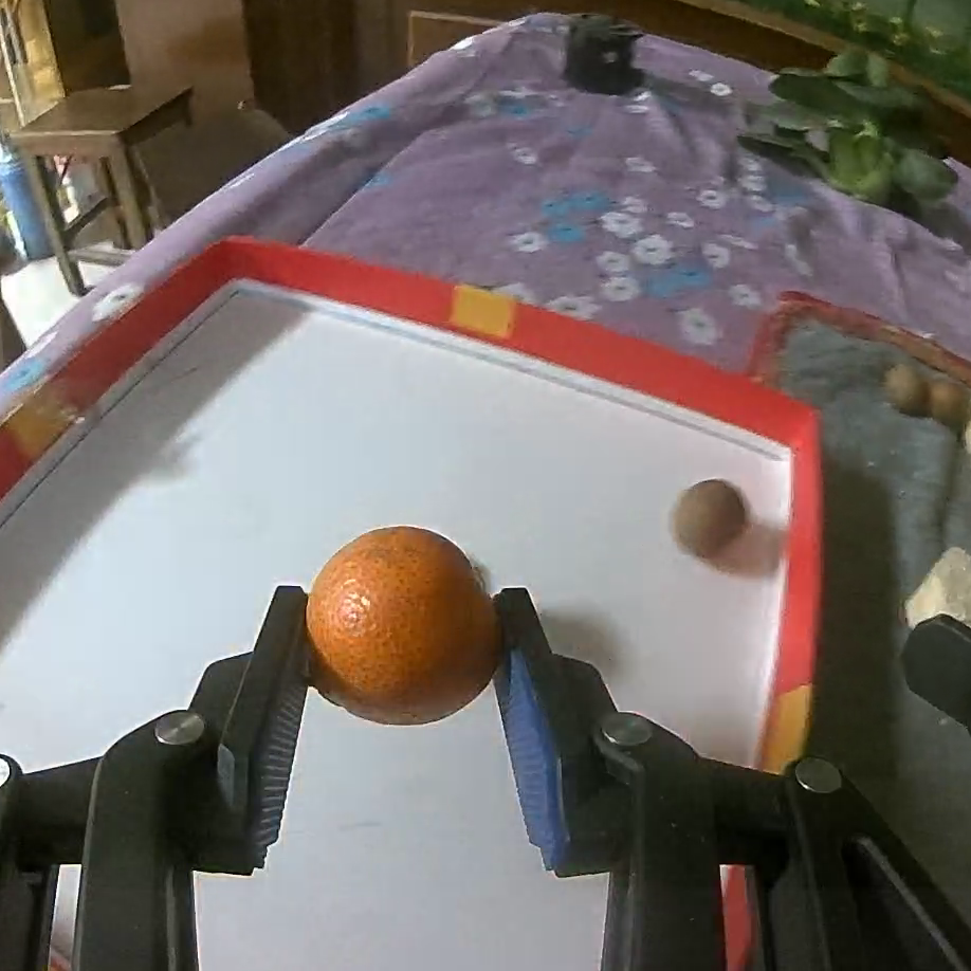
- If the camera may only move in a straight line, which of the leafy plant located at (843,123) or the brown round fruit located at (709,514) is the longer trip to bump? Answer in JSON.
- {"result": "the leafy plant"}
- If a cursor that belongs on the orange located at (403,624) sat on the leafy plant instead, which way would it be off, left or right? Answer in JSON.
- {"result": "right"}
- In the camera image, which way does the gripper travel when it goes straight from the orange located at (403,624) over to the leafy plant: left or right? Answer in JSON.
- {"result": "right"}
